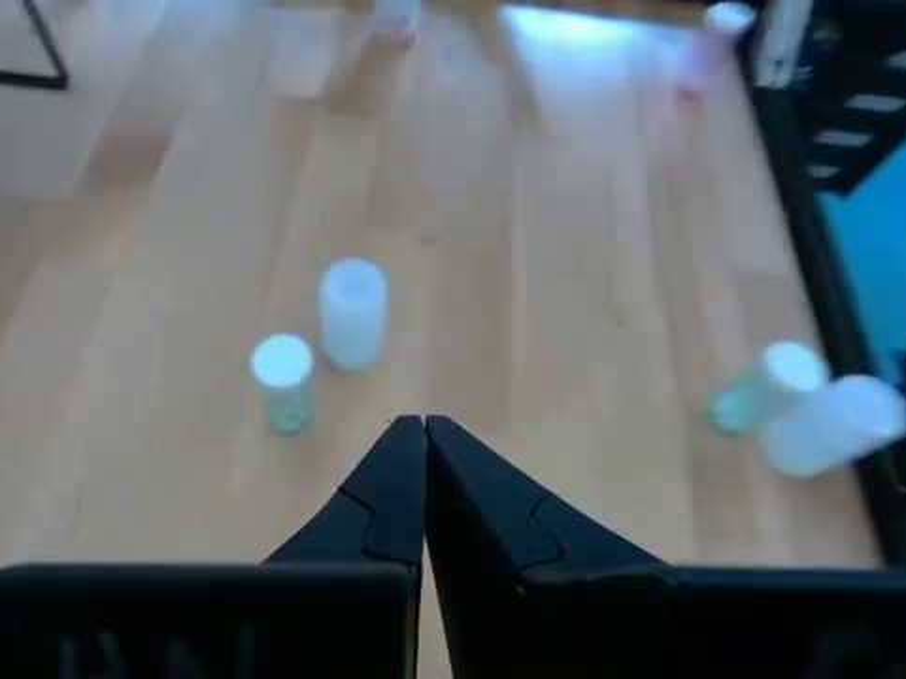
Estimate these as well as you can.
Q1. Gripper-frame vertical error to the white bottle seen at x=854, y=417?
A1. Down: 6.9 cm

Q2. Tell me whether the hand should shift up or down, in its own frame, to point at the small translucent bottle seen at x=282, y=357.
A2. Down

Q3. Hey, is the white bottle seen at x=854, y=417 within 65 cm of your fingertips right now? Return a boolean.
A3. True

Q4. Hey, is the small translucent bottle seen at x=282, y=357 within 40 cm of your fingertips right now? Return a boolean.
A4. True

